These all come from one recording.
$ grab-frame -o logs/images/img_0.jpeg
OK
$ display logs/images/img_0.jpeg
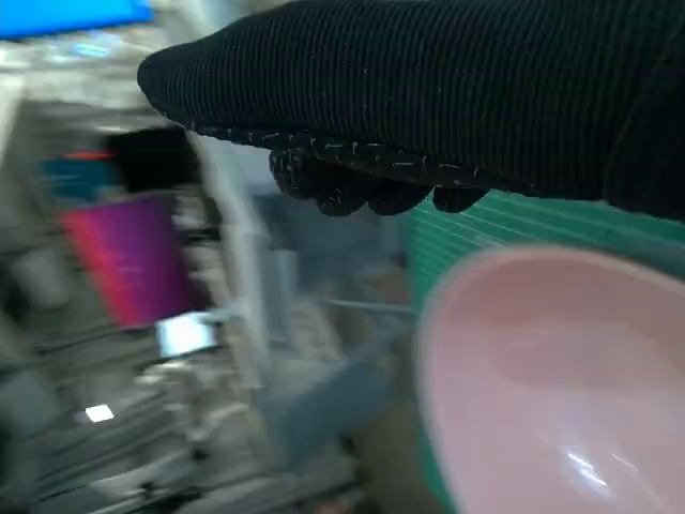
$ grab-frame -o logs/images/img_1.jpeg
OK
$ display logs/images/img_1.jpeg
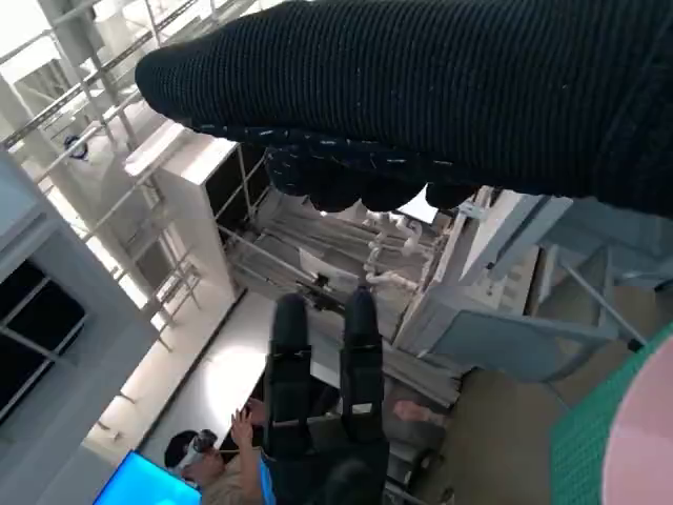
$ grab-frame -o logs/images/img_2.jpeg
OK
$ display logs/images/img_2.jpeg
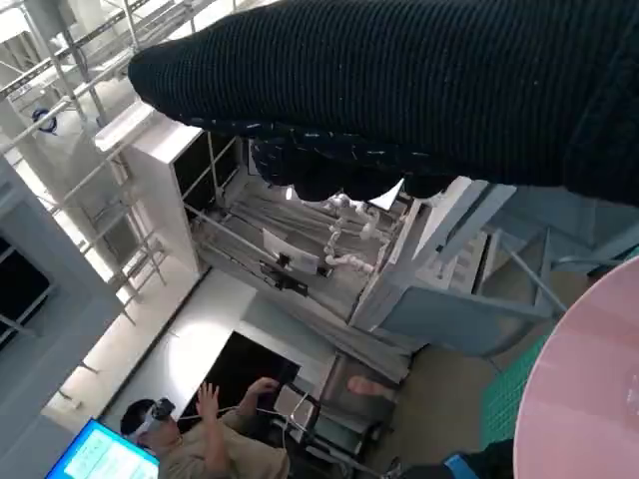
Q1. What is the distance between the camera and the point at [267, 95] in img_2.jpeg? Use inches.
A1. Roughly 3.2 inches.

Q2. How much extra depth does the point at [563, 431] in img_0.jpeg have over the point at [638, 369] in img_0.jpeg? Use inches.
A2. Roughly 1.4 inches.

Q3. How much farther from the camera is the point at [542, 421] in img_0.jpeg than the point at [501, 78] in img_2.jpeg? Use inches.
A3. 6.4 inches.

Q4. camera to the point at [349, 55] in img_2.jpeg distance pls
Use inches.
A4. Roughly 2.8 inches.

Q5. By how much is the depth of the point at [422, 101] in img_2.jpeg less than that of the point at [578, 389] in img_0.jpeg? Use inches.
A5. 5.5 inches.

